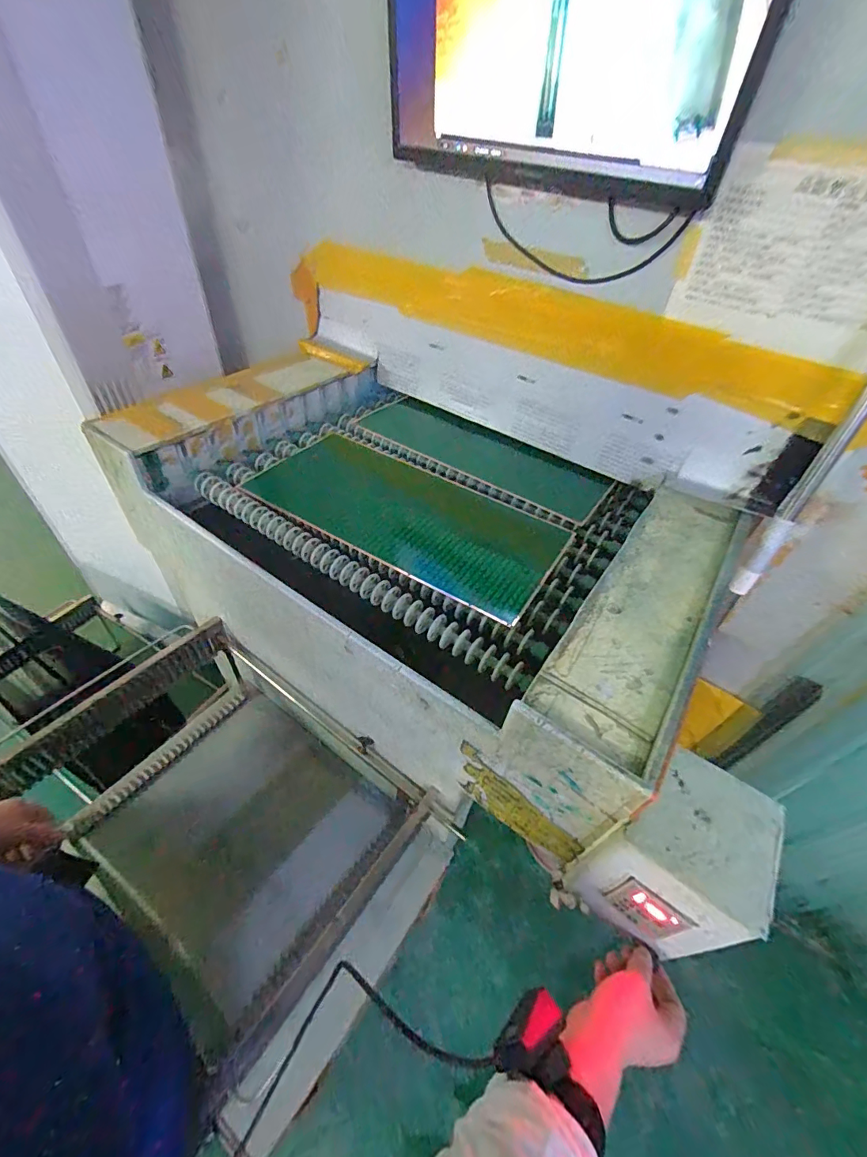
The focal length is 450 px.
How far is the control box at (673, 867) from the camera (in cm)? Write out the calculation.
Endpoints: (610, 835), (766, 938)
Real span ≈ 20.2 cm
Span in pixels = √((766 - 610)² + (938 - 835)²) = 187 px
Distance = focal length × real span / span in pixels = 450 × 20.2 / 187 = 48.6 cm
